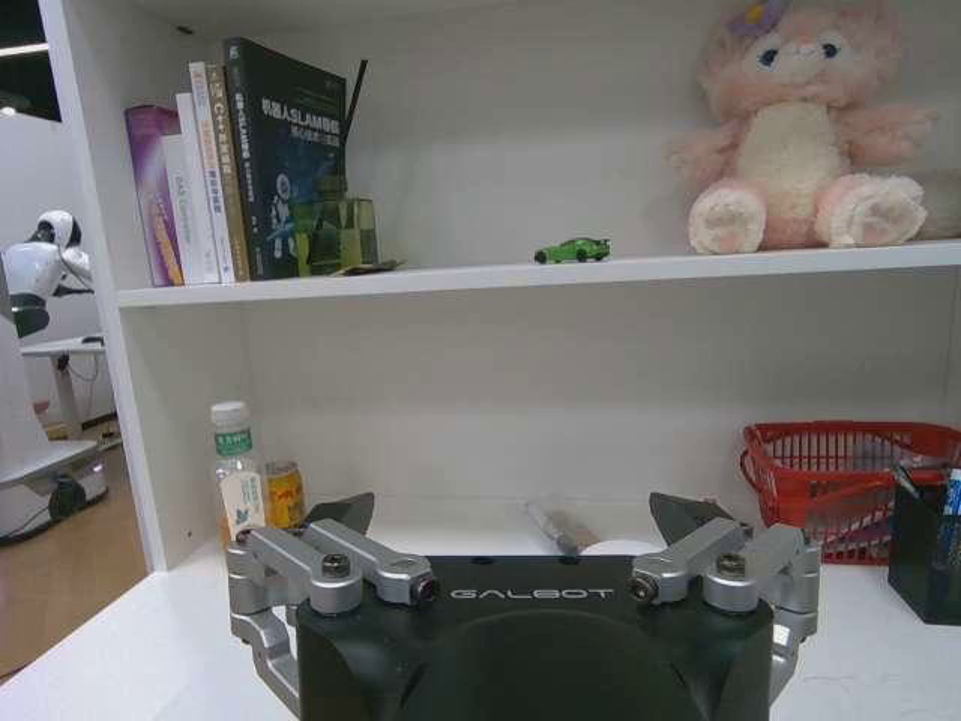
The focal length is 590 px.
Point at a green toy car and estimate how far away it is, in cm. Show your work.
Location: (572, 248)
Endpoints: (534, 253), (609, 248)
Size in the image = sqrt((609 - 534)^2 + (253 - 248)^2) = 75 px
Real size ≈ 7.9 cm
Distance from the camera = focal length * real size / size in the image = 590 * 7.9 / 75 = 62.1 cm
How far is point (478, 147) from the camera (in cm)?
78.0
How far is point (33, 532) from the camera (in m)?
2.528
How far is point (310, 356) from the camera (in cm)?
88.7
